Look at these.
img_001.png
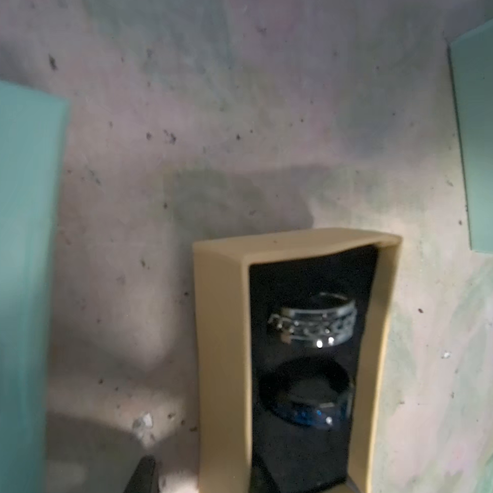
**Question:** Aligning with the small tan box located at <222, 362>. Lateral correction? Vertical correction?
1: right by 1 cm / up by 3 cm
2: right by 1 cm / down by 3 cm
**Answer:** 1

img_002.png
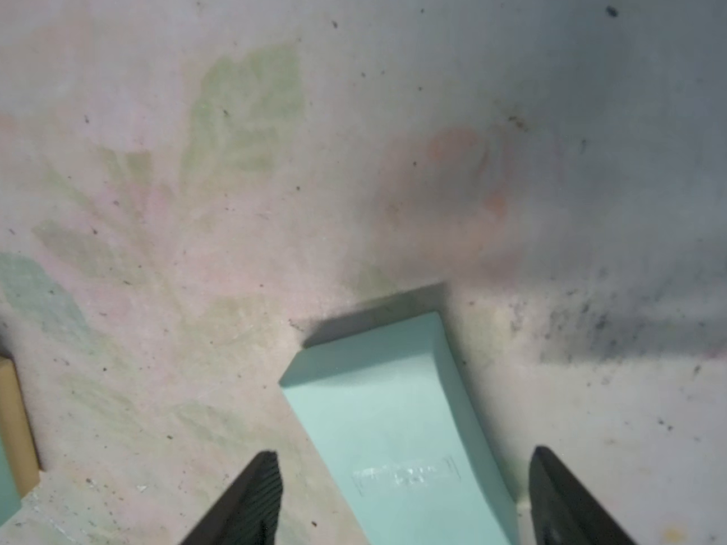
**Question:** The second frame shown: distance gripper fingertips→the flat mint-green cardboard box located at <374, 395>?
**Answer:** 2 cm

